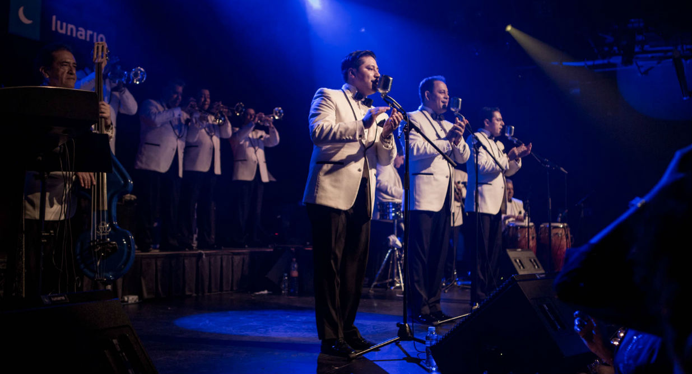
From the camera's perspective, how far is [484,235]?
5691mm

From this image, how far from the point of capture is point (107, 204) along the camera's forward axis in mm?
4324

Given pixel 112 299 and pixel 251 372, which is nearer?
pixel 112 299

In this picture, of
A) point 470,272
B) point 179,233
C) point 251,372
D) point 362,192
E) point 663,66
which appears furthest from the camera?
point 663,66

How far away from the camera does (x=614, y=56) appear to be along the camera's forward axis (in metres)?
9.91

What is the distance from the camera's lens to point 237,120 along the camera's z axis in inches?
395

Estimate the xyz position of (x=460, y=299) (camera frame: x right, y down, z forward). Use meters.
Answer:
(1.48, 1.46, 6.98)

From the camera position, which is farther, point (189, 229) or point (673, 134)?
point (673, 134)

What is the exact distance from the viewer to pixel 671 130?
11859mm

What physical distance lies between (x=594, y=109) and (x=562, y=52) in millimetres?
1977

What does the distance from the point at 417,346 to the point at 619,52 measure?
311 inches

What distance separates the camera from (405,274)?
137 inches

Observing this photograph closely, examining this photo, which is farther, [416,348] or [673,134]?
[673,134]

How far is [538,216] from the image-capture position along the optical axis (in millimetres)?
12297

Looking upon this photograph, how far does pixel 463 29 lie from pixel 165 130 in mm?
5559

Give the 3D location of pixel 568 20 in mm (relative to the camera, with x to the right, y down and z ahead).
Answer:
(3827, -2858, 9297)

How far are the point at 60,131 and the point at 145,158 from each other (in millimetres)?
4994

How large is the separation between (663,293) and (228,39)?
9389 millimetres

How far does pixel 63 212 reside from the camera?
378 centimetres

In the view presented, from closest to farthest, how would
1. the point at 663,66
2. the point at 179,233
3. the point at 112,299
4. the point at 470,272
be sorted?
the point at 112,299 < the point at 470,272 < the point at 179,233 < the point at 663,66

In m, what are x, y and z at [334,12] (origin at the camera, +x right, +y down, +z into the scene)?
(-0.20, -3.12, 9.66)

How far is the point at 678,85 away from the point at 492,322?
1082 cm

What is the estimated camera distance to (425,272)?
16.3 feet
